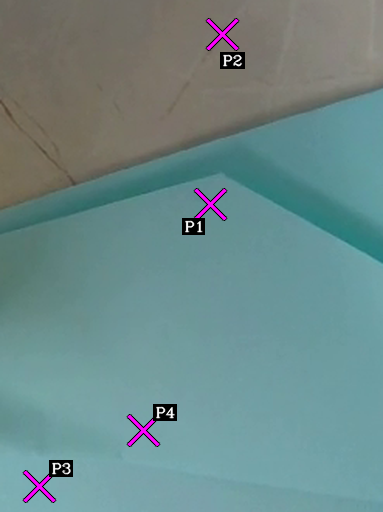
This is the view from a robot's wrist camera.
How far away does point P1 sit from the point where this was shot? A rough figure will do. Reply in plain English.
Point P1 sits about 87mm away.
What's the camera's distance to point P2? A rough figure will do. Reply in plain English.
Point P2 sits about 81mm away.
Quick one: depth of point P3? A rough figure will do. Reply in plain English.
I'd estimate 100mm.
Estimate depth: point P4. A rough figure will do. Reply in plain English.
Close to 97mm.
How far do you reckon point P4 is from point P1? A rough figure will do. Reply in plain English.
It's about 38mm.
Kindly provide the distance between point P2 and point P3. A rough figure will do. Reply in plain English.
That's roughly 76mm.
